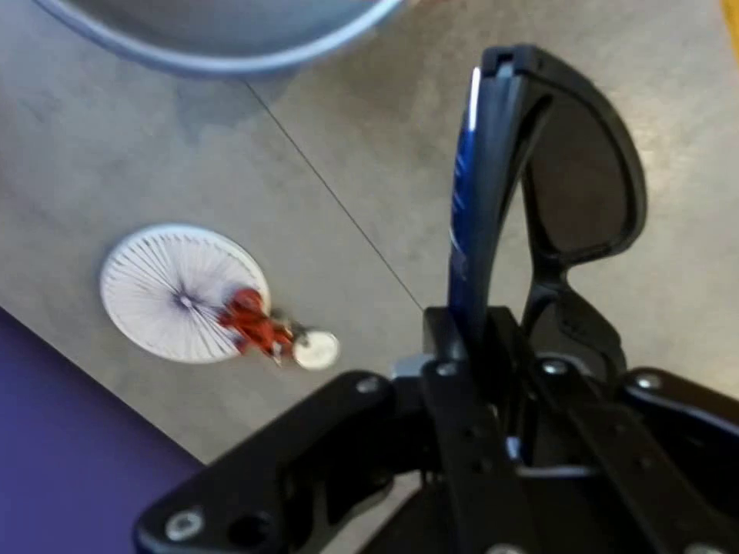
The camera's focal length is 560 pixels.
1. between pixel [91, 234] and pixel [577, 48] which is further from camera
Pixel [91, 234].
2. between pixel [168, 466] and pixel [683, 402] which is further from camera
Pixel [168, 466].
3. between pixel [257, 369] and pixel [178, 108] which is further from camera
Pixel [257, 369].
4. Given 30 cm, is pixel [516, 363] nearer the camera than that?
Yep.
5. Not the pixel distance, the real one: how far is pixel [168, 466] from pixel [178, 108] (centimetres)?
28.5 cm.
